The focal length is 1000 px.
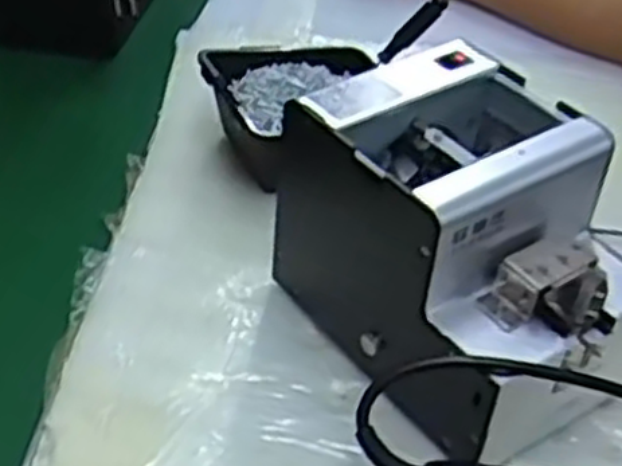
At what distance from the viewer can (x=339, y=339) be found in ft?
1.954

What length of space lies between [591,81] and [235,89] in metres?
0.316

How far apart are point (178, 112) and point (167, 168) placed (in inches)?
3.32

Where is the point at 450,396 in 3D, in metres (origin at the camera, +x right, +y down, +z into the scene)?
(0.069, 0.081, 0.505)

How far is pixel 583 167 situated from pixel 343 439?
192 mm

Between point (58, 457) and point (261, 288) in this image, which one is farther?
point (261, 288)

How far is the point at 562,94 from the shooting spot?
85.0 cm

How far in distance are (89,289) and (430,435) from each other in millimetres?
231

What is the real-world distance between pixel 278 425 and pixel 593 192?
0.687 ft

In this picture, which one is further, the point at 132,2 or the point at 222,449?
the point at 132,2

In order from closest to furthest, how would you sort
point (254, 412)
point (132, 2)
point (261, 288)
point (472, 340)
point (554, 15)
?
point (472, 340), point (254, 412), point (261, 288), point (132, 2), point (554, 15)

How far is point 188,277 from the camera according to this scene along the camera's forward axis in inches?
25.39

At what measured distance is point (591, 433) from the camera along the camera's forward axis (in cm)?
56.9

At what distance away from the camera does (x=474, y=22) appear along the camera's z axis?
36.20 inches

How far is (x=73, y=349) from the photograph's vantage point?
1.885 ft

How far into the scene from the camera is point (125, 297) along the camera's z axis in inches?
24.36

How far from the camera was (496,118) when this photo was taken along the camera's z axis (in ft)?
1.942

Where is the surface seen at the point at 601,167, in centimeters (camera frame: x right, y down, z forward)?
(15.0, -3.4, 53.9)

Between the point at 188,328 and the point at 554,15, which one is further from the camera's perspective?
the point at 554,15

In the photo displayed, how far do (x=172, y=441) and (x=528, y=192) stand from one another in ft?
0.745

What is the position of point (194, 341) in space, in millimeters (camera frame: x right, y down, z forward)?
(-71, 66, 601)

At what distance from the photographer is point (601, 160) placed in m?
0.537

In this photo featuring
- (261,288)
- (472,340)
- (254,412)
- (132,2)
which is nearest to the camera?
(472,340)
